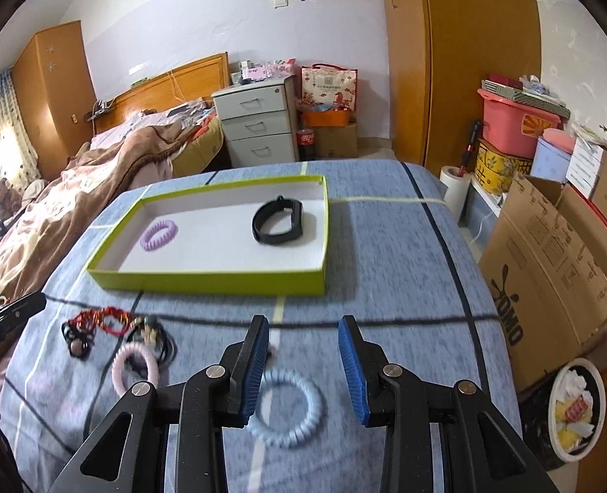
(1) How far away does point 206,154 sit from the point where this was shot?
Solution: 1.158 meters
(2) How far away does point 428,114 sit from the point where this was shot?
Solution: 0.794 meters
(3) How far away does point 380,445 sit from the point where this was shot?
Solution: 0.111 meters
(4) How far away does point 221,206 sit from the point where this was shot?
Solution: 0.320 meters
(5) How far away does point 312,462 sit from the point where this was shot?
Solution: 0.109 meters
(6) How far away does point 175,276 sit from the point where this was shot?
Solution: 0.197 meters
